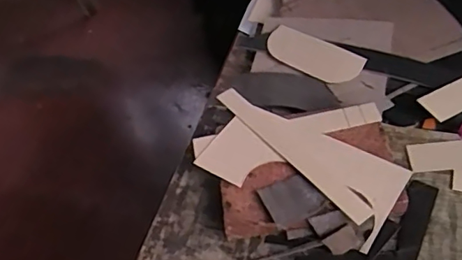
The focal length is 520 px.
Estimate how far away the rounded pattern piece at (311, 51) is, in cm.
67.4
